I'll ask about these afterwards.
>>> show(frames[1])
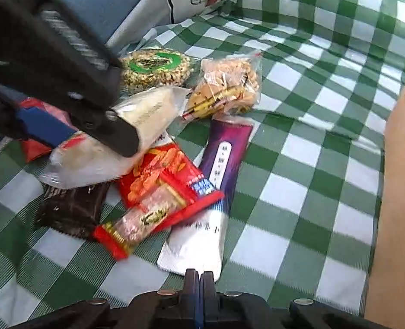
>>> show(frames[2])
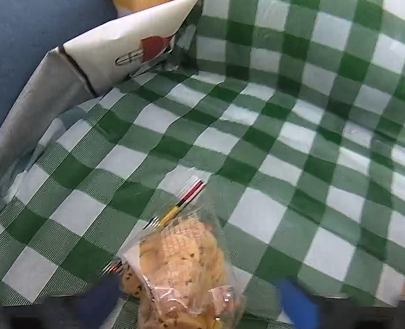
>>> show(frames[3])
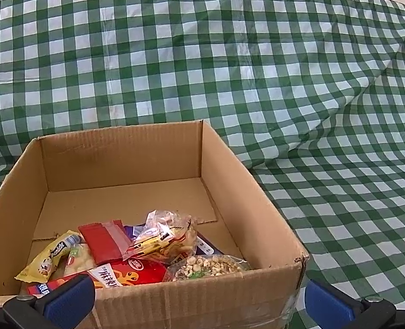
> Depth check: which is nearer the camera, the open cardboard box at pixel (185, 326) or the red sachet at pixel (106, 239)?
The open cardboard box.
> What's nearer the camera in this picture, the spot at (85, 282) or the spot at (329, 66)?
The spot at (85, 282).
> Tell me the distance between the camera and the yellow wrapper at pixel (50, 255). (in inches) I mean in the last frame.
~12.9 inches.
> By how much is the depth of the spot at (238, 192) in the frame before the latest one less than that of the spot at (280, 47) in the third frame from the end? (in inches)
7.3 inches.
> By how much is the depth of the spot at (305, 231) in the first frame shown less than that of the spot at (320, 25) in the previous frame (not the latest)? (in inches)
2.3 inches.
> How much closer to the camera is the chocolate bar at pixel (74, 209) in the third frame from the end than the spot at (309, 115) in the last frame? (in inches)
19.8 inches.
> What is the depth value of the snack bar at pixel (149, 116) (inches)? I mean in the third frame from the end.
~8.6 inches.
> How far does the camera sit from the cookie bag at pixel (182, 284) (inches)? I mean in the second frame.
~6.0 inches.
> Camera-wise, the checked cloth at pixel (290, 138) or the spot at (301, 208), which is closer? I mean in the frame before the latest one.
The spot at (301, 208).
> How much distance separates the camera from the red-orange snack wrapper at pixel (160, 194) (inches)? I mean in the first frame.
~8.5 inches.
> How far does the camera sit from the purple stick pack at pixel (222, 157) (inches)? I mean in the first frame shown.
~10.2 inches.
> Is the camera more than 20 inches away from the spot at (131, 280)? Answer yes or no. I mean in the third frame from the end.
No.
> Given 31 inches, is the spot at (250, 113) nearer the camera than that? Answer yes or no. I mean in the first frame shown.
Yes.
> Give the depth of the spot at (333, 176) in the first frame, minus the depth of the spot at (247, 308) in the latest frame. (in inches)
1.5 inches.
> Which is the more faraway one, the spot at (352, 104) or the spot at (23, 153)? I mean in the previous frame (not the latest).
The spot at (352, 104).
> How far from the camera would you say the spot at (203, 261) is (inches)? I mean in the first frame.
~7.9 inches.
